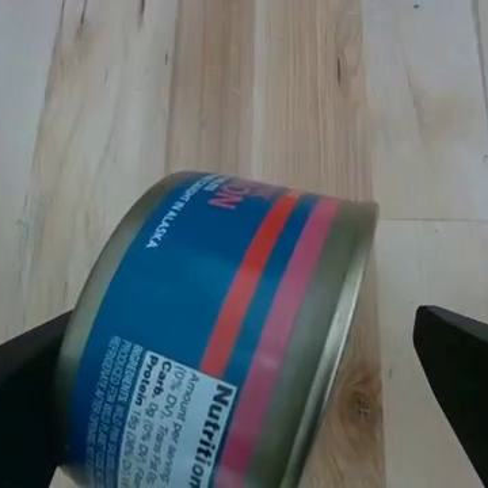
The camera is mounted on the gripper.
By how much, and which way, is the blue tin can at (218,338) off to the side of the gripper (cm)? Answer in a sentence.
It's 1.0 cm left.
